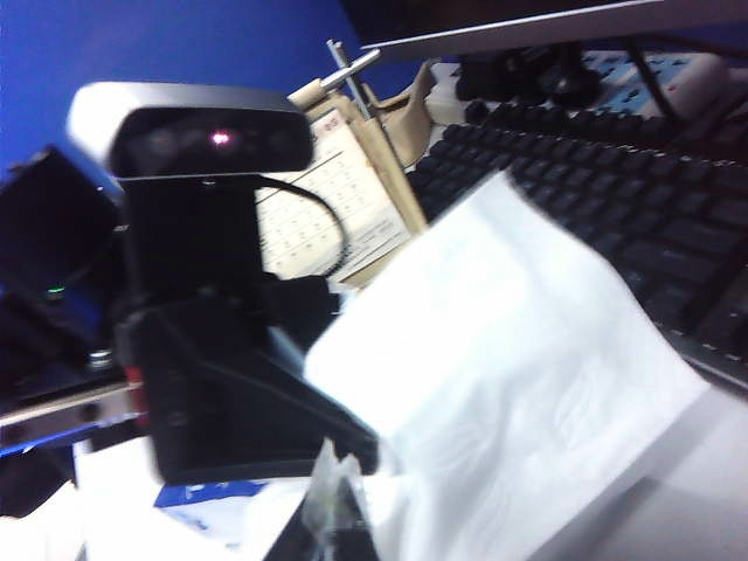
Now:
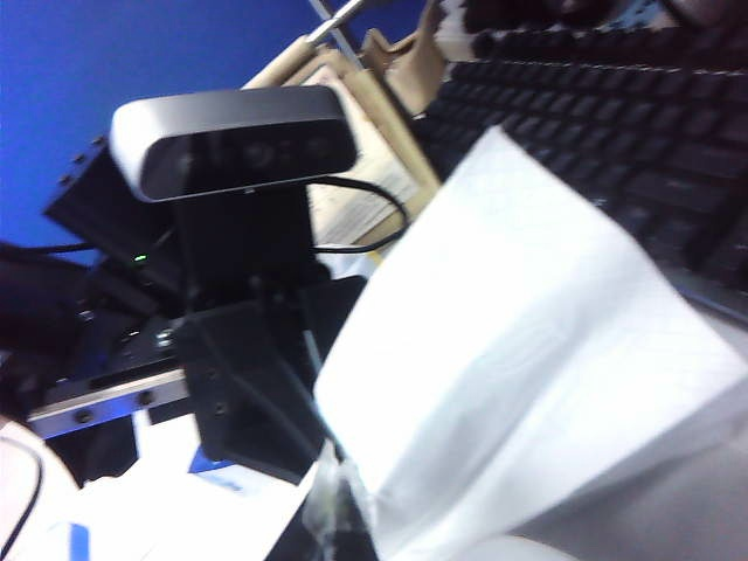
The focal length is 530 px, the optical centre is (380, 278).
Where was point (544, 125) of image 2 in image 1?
[538, 190]
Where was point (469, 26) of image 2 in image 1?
[460, 94]
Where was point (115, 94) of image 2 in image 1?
hidden
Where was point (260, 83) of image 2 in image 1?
hidden
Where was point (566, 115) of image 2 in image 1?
[560, 183]
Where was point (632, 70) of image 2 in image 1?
[624, 150]
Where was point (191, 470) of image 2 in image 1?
[156, 504]
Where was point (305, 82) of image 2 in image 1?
[316, 121]
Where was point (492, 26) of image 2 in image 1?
[484, 96]
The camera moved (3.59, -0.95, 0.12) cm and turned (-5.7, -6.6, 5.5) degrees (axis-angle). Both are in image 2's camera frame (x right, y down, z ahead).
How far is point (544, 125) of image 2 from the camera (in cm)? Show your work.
Match in image 1: (538, 190)
Lens distortion: small
Without the rotation = (538, 190) rotated by (5.7, 6.6, -5.5) degrees = (599, 111)
Shift in x = 599 − 544 = 55 px
Pixels from centre = 599 − 380 = 219 px
Depth = (focal length × move right − pixels from centre × move ahead) ÷ shift = (530 × 3.59 − 219 × 0.12) ÷ 55 = (1902.7 − 26.28) ÷ 55 = 1876.42 ÷ 55 = 34.1 cm
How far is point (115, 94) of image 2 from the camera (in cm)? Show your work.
Match in image 1: hidden, so can't triangulate
Estimated depth ≈ 54.6 cm
